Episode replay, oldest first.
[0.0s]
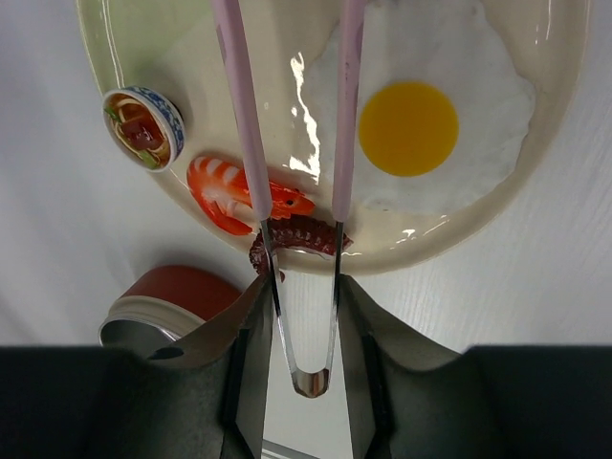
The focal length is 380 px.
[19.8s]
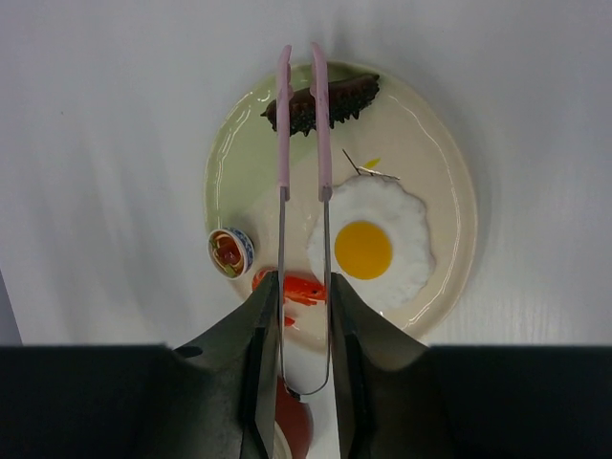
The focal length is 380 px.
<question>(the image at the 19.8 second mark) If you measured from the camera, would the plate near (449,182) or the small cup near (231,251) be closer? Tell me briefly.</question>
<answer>That would be the plate.</answer>
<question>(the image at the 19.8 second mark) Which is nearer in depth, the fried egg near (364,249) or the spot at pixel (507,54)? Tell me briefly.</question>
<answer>It looks like the spot at pixel (507,54) is nearer.</answer>
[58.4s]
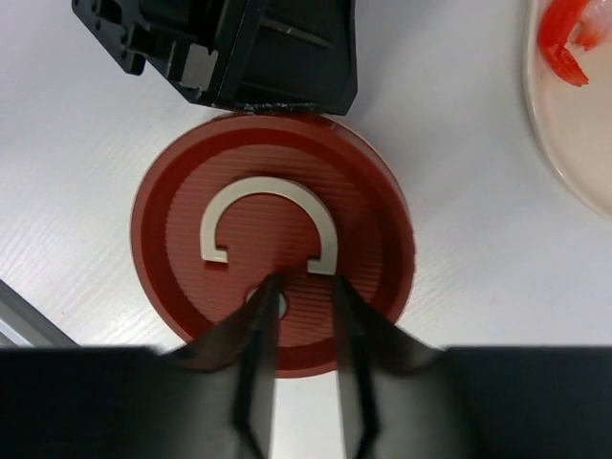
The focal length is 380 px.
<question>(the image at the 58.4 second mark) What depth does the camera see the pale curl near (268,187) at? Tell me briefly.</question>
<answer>The depth is 14.4 centimeters.</answer>
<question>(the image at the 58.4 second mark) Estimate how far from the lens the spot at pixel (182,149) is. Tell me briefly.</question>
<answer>Depth: 14.0 centimeters.</answer>
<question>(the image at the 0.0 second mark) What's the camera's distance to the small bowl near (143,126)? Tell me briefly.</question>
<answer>The small bowl near (143,126) sits about 17.4 centimeters away.</answer>
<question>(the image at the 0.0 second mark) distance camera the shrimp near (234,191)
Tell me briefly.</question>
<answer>Close to 19.0 centimeters.</answer>
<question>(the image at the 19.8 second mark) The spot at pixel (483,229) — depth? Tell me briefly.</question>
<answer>Maybe 21.9 centimeters.</answer>
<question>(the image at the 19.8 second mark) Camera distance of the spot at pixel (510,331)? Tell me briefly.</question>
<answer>Close to 22.9 centimeters.</answer>
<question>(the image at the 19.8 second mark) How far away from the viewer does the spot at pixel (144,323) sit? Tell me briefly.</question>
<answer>About 41.7 centimeters from the camera.</answer>
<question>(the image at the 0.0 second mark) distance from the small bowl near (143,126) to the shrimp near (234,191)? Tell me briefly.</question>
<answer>5.1 centimeters or so.</answer>
